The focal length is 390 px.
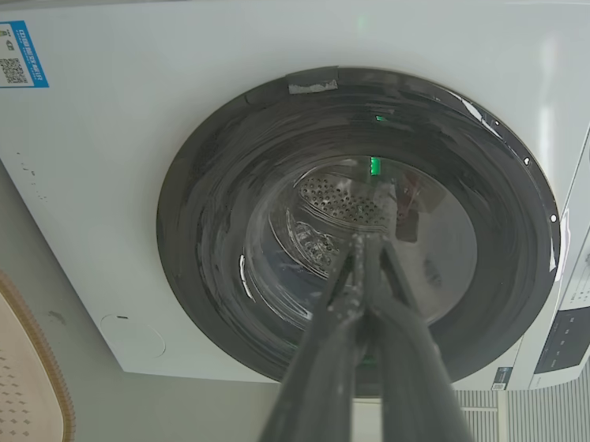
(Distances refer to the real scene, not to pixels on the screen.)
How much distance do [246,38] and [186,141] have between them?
126mm

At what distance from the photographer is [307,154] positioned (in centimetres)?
44.1

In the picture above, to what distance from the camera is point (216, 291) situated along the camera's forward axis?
1.829 ft

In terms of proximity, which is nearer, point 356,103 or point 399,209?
point 356,103

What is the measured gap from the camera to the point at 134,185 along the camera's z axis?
543 millimetres

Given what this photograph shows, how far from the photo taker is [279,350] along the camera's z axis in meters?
0.60

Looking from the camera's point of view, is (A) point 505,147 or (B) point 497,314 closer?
(A) point 505,147

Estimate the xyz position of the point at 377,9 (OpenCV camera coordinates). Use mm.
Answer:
(76, -199, 354)

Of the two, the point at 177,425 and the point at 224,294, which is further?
the point at 177,425

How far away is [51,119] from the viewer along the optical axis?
51.9 centimetres

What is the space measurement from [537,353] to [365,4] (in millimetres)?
592

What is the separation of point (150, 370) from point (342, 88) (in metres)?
0.67

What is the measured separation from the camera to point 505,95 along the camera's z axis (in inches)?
14.32

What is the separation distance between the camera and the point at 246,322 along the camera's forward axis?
1.933 feet

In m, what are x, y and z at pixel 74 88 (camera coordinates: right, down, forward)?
(-0.244, -0.150, 0.486)

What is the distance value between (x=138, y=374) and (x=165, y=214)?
21.57 inches

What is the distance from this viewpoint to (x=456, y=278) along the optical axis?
1.643 ft
